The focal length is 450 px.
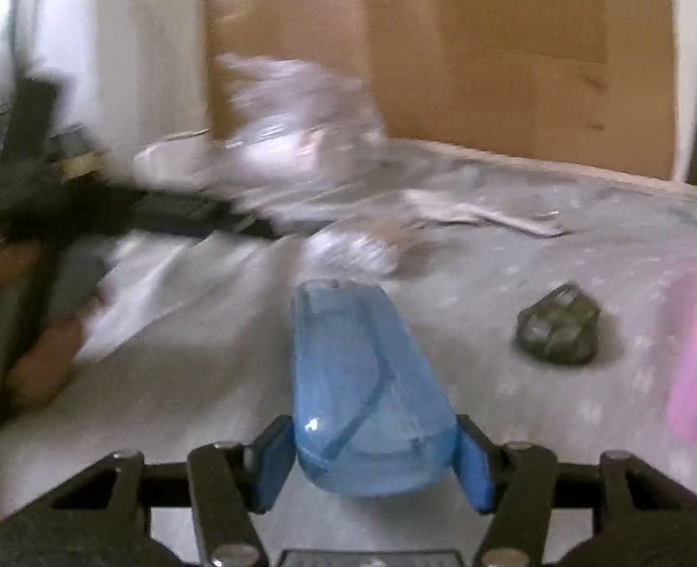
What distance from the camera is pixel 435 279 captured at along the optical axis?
32.0 centimetres

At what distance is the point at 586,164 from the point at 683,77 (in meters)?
0.177

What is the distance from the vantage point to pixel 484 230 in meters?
0.412

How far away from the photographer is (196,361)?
9.64 inches

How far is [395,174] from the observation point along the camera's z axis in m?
0.601

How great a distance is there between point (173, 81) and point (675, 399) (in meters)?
0.940

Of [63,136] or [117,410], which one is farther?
[63,136]

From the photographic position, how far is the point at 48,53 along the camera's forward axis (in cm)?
76.5

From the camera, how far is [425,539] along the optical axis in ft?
0.456

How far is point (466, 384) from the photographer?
0.700 feet

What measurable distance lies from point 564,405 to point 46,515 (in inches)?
8.15

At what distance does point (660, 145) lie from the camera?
440 millimetres

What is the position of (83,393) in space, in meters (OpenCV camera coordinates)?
(-0.152, 0.060, 0.222)

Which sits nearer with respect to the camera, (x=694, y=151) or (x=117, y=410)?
(x=117, y=410)

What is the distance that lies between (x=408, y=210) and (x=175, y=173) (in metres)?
0.344

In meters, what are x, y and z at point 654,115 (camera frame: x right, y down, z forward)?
(0.362, -0.210, 0.430)

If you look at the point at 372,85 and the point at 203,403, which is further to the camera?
the point at 372,85
